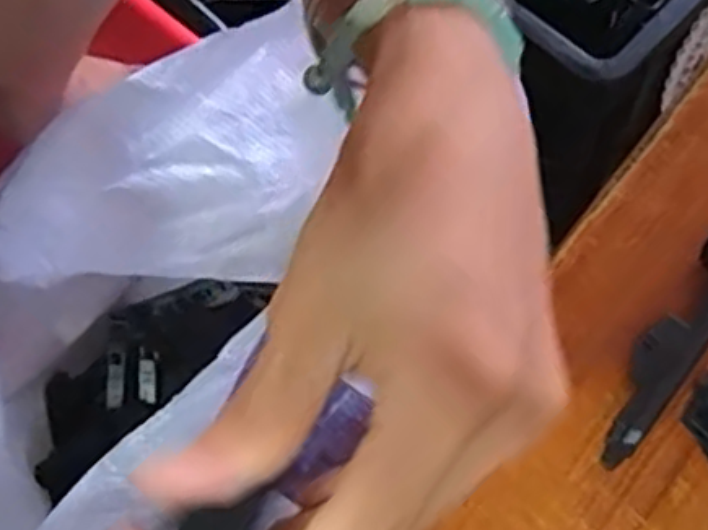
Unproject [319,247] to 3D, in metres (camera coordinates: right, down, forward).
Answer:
(-0.007, -0.003, 0.201)

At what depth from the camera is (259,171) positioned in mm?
444

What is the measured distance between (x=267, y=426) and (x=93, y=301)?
13.58 inches

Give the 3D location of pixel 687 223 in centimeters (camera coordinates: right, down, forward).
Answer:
(10.0, -1.2, 26.9)

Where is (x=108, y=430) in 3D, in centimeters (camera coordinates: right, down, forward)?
(-13.7, 9.4, 51.0)

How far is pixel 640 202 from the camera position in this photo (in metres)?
0.276

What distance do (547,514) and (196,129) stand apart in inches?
10.07

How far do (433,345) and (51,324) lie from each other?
0.364 meters

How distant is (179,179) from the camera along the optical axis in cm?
42.4

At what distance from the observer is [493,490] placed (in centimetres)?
24.4

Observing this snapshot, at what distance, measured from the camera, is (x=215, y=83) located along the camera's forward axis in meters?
0.426

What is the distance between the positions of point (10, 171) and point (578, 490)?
0.869 feet

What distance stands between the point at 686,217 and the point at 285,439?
0.152 metres

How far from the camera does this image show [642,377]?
0.813 ft

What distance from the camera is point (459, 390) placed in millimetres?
172

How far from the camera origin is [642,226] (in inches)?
10.70

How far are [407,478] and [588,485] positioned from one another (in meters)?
0.086

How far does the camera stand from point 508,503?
0.795 feet
